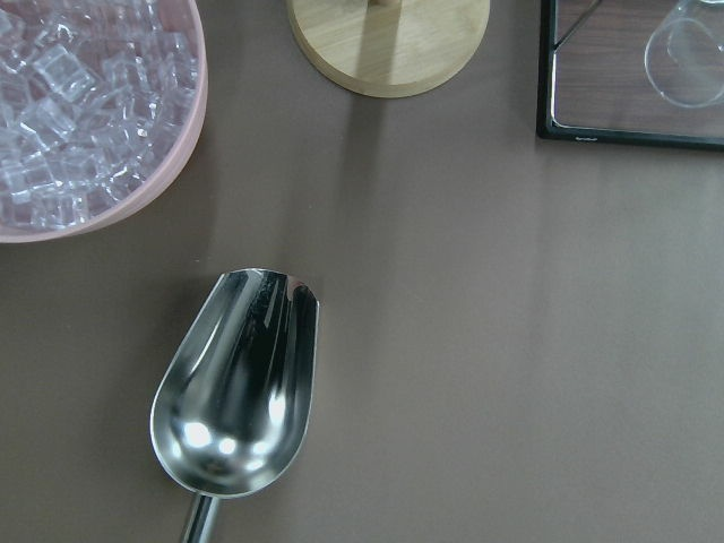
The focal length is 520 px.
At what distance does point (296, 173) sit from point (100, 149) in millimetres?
128

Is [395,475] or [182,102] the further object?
[395,475]

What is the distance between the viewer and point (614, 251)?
38.4 cm

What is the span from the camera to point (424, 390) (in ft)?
1.221

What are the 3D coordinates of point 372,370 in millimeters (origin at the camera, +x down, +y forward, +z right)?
(72, 372, 7)

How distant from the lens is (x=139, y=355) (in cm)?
36.6

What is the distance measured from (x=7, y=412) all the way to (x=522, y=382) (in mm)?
360

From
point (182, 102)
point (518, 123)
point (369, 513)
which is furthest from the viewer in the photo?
point (518, 123)

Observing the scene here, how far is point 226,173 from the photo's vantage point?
37.7cm

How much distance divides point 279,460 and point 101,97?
0.258 meters

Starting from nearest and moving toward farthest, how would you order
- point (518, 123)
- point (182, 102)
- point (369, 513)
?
1. point (182, 102)
2. point (369, 513)
3. point (518, 123)

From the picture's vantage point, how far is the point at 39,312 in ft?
1.197

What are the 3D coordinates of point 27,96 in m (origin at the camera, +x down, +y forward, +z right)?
(-0.107, 0.320, -0.206)

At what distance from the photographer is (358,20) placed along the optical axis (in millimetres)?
377

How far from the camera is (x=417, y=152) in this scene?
0.383m

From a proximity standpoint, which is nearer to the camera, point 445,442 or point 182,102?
point 182,102

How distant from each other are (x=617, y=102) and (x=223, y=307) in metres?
0.320

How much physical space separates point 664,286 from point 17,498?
18.92 inches

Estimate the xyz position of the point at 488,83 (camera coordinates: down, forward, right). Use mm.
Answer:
(-139, 389, 93)

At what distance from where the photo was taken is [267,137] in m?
0.380

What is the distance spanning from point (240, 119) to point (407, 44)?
0.132m

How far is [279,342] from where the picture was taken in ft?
1.159

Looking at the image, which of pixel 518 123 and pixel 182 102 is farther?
pixel 518 123
